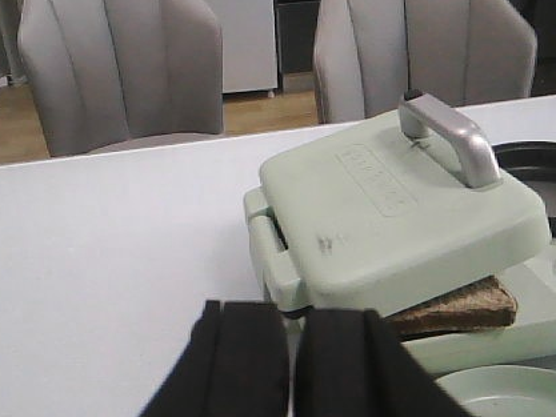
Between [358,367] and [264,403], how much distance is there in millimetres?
18

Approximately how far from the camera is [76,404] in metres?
0.476

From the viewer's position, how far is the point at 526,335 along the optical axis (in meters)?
0.437

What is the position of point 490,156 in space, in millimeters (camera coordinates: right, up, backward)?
(144, 35, -440)

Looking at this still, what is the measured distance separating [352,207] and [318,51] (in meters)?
0.886

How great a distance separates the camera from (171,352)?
0.521m

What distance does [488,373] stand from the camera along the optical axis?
1.455 ft

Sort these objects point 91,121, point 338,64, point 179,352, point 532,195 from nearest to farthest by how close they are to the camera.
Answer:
point 532,195 < point 179,352 < point 338,64 < point 91,121

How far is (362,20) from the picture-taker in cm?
137.7

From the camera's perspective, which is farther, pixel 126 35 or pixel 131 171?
pixel 126 35

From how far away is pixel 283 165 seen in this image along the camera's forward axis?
587mm

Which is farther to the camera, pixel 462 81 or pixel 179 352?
pixel 462 81

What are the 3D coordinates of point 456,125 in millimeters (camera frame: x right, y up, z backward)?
(126, 58, -455)

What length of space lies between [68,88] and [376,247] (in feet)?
4.377

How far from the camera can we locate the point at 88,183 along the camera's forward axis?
0.811 m

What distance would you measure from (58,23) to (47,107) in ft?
0.674

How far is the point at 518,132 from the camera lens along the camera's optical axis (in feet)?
2.920

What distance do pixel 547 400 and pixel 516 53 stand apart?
1.058m

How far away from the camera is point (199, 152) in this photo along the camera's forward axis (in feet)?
2.899

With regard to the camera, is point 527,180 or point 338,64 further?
point 338,64

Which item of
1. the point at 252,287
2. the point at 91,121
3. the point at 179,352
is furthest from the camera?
the point at 91,121

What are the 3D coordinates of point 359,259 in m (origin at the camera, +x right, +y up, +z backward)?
(0.053, -0.033, -0.420)

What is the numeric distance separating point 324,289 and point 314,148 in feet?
0.699
